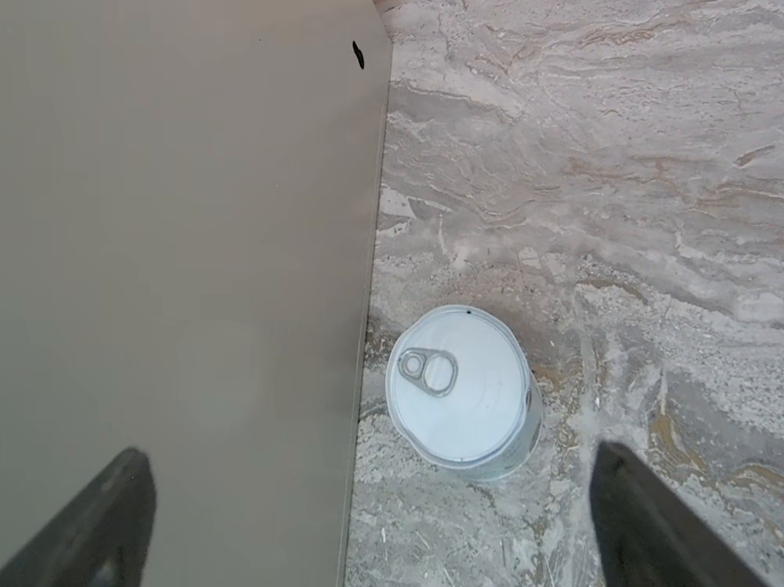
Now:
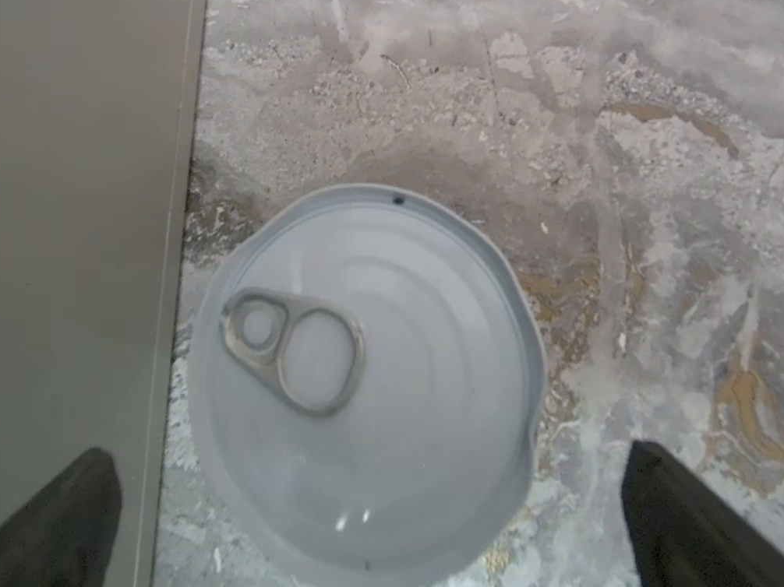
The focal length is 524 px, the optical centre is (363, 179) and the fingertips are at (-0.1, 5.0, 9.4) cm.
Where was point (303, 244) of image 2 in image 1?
[431, 329]
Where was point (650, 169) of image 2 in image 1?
[603, 311]
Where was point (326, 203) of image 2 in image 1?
[440, 313]
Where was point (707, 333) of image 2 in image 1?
[641, 395]
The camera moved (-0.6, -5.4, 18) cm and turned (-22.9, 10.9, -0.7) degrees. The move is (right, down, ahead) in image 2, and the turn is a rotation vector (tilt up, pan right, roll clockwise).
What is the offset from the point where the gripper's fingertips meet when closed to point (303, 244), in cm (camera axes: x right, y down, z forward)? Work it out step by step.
Same point in image 1: (431, 329)
Lens distortion: small, but non-square pixels can throw off triangulation
Depth by eye: about 11.5 cm
Right of the camera = (x - centre x) * depth / focal length = (303 - 363) * 11.5 / 524 = -1.3 cm
Down from the camera = (y - centre y) * depth / focal length = (244 - 179) * 11.5 / 524 = 1.4 cm
Offset = (right, down, depth) - fingertips = (-1.3, 1.4, 11.5) - (-0.1, 5.0, 9.4) = (-1.2, -3.6, 2.1) cm
Is that point where the fingertips would close? no
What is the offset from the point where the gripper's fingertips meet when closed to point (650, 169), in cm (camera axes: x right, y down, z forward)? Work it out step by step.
Same point in image 1: (603, 311)
Lens distortion: small
With the camera's turn undone = (603, 311) rotated by (22.9, -10.9, 0.7) degrees = (486, 98)
Parallax in x = 486 - 650 = -164 px
Pixels from centre = 486 - 363 = 123 px
Depth = (focal length * move right - pixels from centre * move ahead) / parallax = (524 * (-0.6) - 123 * 18) / (-164) = (-314.4 - 2214) / (-164) = -2528.4 / (-164) = 15.4 cm
Right of the camera = (x - centre x) * depth / focal length = (650 - 363) * 15.4 / 524 = 8.4 cm
Down from the camera = (y - centre y) * depth / focal length = (169 - 179) * 15.4 / 524 = -0.3 cm
Offset = (right, down, depth) - fingertips = (8.4, -0.3, 15.4) - (-0.1, 5.0, 9.4) = (8.5, -5.3, 6.0) cm
Is that point where the fingertips would close? no
